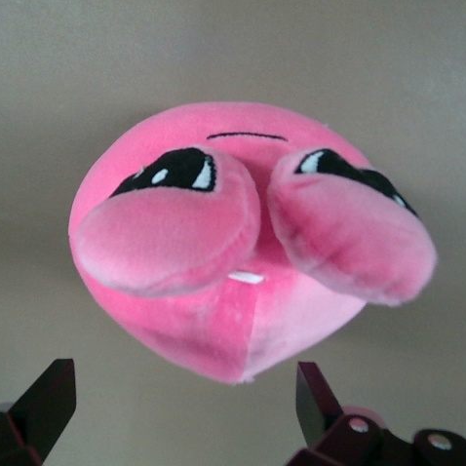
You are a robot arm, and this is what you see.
need to line the fingers up with the toy seen at (232, 310), which way, left or right?
I'd say right.
depth of the toy seen at (232, 310)
The toy seen at (232, 310) sits about 160 mm away.
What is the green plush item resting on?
The plush item is pink rather than green, and it rests on a plain greyish-beige surface.
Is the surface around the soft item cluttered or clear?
The surface around the soft item is clear.
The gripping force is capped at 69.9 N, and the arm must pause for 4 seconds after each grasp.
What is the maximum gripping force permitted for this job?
The maximum permitted gripping force is 69.9 N.
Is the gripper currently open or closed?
It is open.
